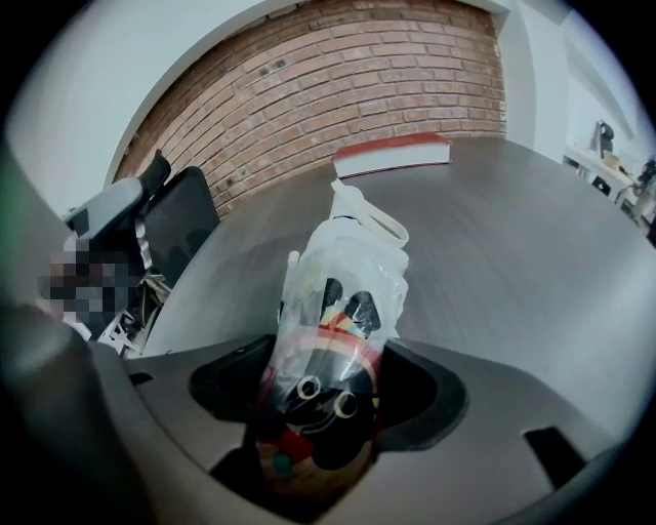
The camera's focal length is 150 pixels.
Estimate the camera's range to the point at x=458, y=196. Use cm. Roughly 18.5 cm from the viewpoint.
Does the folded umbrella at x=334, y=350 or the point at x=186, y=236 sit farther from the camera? I think the point at x=186, y=236.
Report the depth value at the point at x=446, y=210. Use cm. 17.4 cm.
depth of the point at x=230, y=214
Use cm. Roughly 52.0 cm.
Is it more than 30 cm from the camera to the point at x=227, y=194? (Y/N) Y
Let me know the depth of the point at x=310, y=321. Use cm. That's 6.2 cm.
